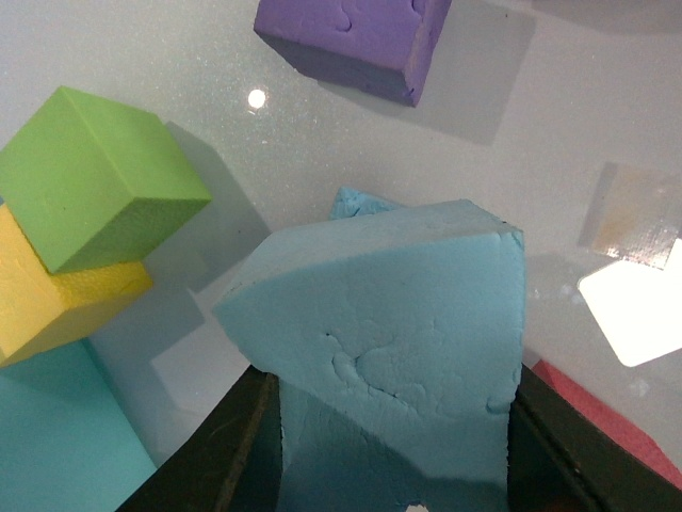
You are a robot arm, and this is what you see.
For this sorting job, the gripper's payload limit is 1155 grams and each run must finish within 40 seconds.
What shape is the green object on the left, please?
Roughly a cube
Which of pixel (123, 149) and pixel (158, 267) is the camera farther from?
pixel (158, 267)
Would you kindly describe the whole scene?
A light blue block with a worn, dented surface is held between two black gripper fingers above a smooth grey surface. Around it are a green block, a yellow block, a purple block and a teal object partly out of view. A red item is partly hidden at the lower right, near a white piece and a small translucent square.
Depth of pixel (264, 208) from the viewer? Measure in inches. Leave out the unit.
9.1
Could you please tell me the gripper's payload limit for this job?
The gripper's payload limit is 1155 grams.
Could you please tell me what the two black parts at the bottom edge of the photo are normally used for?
Gripping and holding objects
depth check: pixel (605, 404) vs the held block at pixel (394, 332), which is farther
pixel (605, 404)
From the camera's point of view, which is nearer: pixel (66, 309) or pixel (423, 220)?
pixel (423, 220)
